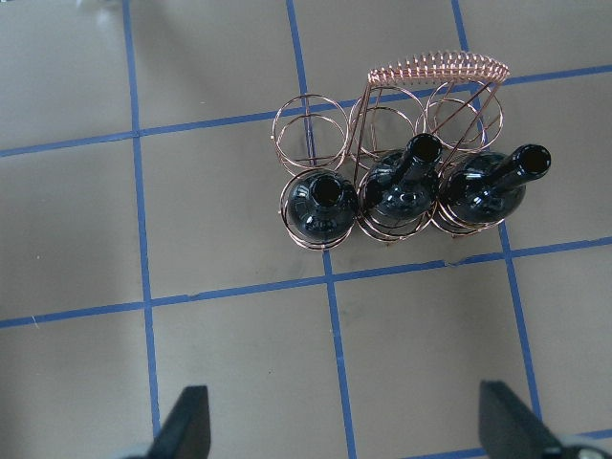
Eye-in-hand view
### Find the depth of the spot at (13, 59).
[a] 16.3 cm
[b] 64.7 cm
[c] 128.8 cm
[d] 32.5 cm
b

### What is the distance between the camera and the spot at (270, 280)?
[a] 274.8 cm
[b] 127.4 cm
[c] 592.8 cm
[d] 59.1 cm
d

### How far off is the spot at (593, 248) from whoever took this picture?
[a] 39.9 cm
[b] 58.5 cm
b

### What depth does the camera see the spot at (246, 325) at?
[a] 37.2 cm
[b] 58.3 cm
b

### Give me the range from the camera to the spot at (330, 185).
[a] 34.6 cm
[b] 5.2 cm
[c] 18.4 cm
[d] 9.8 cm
a

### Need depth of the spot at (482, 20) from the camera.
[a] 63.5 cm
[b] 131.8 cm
a

